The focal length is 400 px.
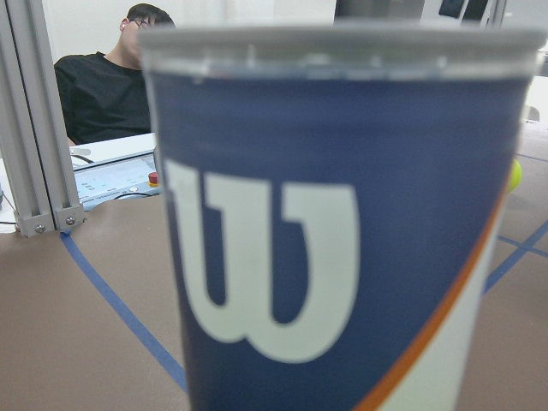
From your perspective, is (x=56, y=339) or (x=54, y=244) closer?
(x=56, y=339)

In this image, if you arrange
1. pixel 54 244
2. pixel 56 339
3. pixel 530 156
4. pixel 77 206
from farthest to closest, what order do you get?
1. pixel 530 156
2. pixel 77 206
3. pixel 54 244
4. pixel 56 339

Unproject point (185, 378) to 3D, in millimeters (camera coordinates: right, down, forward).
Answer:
(-63, 121, 280)

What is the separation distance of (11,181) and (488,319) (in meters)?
0.483

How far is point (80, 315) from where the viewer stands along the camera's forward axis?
13.27 inches

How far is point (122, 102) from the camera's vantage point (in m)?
1.295

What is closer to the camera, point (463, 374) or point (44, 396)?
point (44, 396)

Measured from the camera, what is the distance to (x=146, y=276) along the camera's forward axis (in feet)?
1.280

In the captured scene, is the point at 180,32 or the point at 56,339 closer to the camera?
the point at 180,32

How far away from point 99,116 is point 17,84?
955mm

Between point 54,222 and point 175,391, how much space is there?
0.283m

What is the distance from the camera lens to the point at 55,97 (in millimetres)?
413

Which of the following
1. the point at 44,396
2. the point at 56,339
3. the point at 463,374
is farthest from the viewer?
the point at 56,339

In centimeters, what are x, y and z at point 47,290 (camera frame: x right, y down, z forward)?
(-20.9, 7.7, 36.5)

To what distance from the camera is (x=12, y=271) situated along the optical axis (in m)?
0.391

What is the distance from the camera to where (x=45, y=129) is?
41.6cm

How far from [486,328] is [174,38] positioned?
1.074 feet

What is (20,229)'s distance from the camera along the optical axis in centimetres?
43.6

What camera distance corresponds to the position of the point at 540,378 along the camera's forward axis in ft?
0.947

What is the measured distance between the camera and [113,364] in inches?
11.45

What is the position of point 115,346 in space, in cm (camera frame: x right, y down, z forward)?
(-12.3, 10.8, 30.6)

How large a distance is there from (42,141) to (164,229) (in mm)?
159

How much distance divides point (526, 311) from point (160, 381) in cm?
31.9
